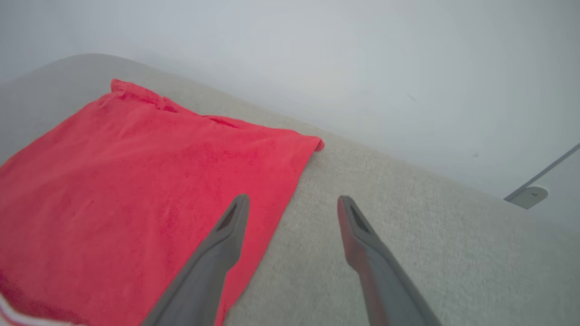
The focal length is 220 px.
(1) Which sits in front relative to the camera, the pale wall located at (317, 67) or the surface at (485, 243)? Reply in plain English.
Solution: The closer one is the surface at (485, 243).
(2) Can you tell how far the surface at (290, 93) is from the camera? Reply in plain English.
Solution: I'd estimate 459 millimetres.
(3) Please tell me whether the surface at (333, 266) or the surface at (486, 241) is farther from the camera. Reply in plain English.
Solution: That's the surface at (486, 241).
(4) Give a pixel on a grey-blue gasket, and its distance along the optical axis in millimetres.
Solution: I can't tell, because I don't see any grey-blue gasket.
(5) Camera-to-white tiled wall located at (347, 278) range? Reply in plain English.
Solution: The camera can't see the white tiled wall from here.
